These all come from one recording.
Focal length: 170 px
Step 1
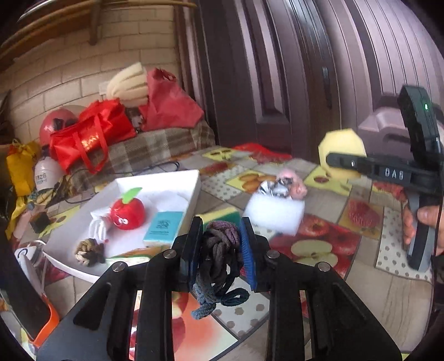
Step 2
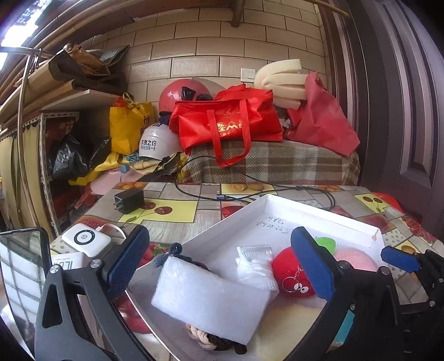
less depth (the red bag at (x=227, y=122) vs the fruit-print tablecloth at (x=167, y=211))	The fruit-print tablecloth.
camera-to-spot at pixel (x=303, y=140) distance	61.4cm.
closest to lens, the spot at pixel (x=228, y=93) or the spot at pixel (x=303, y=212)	The spot at pixel (x=303, y=212).
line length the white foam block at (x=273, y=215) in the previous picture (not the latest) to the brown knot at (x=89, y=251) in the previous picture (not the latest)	28.8cm.
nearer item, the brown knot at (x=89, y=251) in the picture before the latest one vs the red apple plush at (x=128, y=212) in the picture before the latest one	The brown knot.
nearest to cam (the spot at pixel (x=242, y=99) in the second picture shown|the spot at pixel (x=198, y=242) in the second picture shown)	The spot at pixel (x=198, y=242) in the second picture shown.
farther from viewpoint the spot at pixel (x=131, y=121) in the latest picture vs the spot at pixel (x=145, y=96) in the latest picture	The spot at pixel (x=145, y=96) in the latest picture.
